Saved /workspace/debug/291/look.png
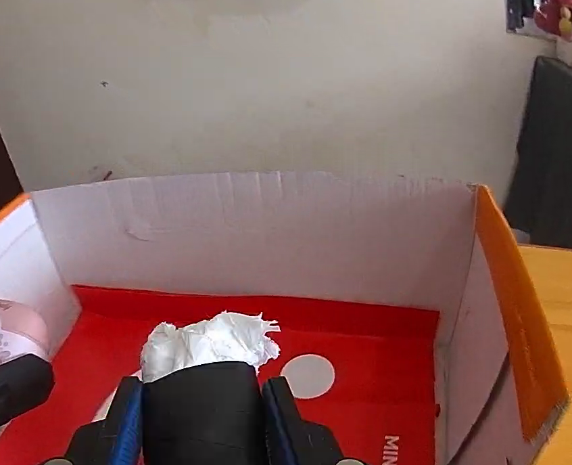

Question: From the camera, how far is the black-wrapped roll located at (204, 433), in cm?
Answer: 9.1

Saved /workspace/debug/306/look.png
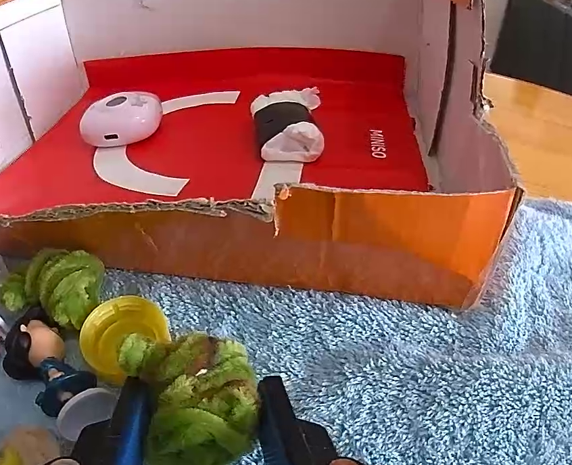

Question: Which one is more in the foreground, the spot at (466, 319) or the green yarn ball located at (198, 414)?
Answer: green yarn ball located at (198, 414)

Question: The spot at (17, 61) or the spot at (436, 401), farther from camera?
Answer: spot at (17, 61)

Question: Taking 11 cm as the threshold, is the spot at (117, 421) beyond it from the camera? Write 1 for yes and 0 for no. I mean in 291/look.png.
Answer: 0

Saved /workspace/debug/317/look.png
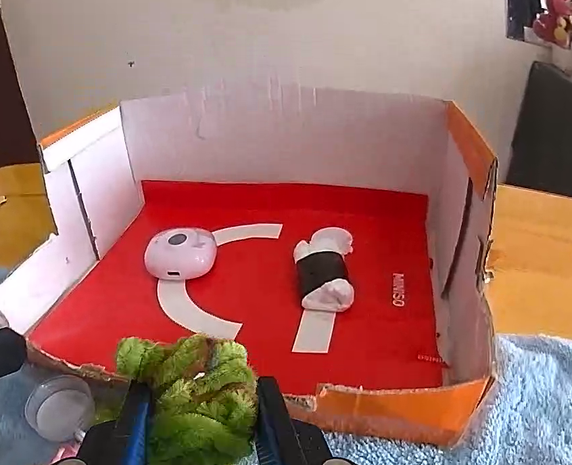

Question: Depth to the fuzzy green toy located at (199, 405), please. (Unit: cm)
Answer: 9.5

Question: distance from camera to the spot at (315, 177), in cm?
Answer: 34.4

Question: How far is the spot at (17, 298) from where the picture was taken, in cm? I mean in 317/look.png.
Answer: 23.1

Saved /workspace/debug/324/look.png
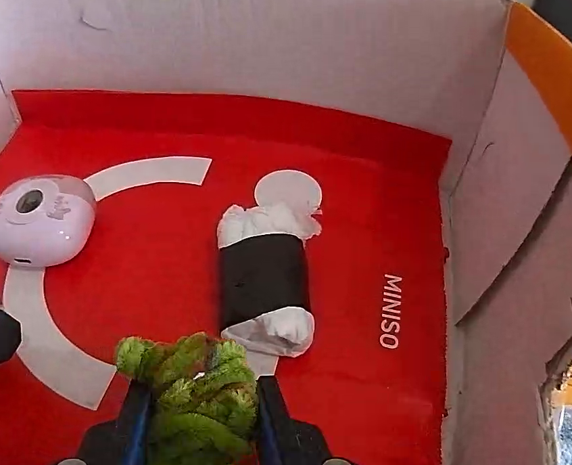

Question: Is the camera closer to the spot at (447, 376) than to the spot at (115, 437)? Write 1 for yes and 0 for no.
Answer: 0

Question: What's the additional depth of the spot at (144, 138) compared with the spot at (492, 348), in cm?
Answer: 8.9

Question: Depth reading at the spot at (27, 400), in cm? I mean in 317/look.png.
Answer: 19.7

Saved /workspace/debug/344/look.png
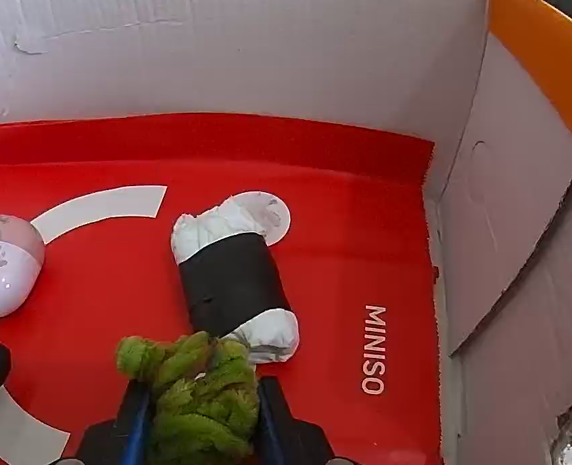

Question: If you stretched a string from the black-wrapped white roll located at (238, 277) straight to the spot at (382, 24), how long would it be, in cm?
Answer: 10.9

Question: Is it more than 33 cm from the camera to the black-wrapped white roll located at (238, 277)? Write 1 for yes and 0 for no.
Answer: 0

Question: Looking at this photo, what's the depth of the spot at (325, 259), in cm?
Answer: 16.4

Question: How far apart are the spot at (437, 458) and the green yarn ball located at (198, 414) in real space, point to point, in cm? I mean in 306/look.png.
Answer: 7.3

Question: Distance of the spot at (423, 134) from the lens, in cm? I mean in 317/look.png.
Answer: 30.3

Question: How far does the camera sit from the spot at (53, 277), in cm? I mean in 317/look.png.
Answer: 26.7

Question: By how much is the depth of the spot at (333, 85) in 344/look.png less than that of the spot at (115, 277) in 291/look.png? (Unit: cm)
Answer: 10.4

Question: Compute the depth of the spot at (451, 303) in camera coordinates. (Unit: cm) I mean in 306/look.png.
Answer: 14.6

